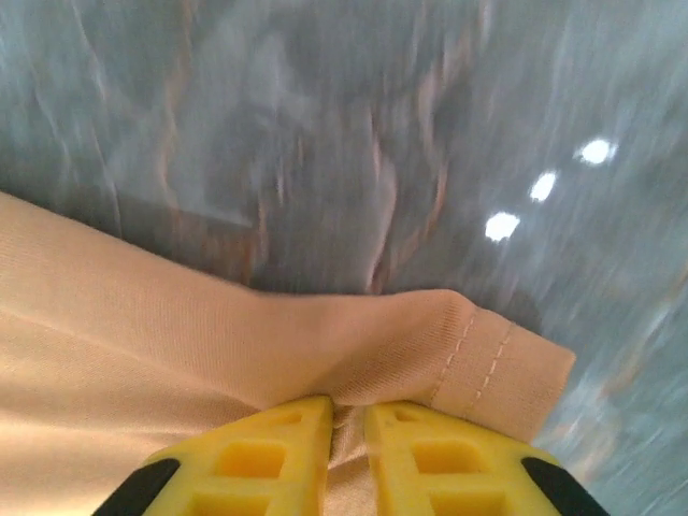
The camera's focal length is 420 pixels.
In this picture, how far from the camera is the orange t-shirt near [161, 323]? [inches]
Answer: 3.2 in.
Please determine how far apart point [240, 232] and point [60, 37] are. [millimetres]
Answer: 41 mm or so.
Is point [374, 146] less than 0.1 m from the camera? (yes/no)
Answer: Yes.
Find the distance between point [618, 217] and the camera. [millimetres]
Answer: Somewhere near 71 mm.
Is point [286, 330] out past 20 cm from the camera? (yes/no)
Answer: No.
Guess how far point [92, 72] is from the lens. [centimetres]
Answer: Depth: 6.7 cm.
